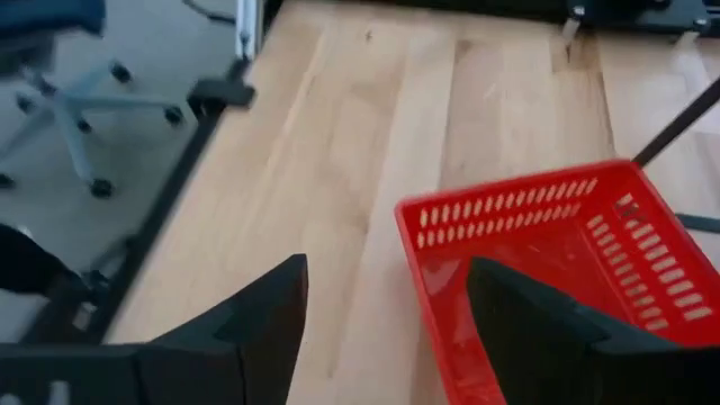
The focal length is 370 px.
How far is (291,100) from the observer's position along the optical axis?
340 mm

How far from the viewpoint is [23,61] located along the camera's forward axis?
1.009 metres

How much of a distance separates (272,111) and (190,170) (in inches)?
3.48

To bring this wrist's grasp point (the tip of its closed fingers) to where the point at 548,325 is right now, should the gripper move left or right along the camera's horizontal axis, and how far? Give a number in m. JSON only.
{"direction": "right", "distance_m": 0.026}

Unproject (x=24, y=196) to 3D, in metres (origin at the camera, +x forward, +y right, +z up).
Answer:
(1.283, -1.177, 0.032)

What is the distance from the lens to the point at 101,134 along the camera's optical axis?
4.667 ft

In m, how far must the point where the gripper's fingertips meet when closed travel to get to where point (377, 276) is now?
0.146

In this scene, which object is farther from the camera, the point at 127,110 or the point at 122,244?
the point at 127,110

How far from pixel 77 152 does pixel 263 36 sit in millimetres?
1232

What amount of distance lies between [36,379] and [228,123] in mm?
319

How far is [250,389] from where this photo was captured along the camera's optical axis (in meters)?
0.062

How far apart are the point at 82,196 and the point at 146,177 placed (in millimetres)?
223

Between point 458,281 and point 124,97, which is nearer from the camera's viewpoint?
point 458,281

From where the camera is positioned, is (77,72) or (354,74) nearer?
(354,74)

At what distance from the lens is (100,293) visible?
24.3 cm

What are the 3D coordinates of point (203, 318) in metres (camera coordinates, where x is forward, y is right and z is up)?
(0.067, -0.028, -0.021)

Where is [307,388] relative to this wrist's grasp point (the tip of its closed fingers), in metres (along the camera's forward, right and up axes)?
(0.109, -0.040, -0.091)

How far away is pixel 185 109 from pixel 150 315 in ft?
4.701

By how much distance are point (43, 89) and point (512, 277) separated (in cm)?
163.8

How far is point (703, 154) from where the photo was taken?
29.2 centimetres

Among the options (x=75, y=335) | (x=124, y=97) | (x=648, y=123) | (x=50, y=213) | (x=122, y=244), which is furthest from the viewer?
(x=124, y=97)

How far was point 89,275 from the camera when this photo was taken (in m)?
0.241

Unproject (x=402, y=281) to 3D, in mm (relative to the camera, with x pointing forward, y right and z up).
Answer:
(249, 31, -52)

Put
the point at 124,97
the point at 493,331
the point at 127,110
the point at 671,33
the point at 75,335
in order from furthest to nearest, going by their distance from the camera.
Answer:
the point at 127,110
the point at 124,97
the point at 671,33
the point at 75,335
the point at 493,331

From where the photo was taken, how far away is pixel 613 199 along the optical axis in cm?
23.6

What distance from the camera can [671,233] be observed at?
0.665 feet

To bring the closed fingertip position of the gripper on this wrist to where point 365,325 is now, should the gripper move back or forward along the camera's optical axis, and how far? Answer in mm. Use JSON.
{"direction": "forward", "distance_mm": 126}
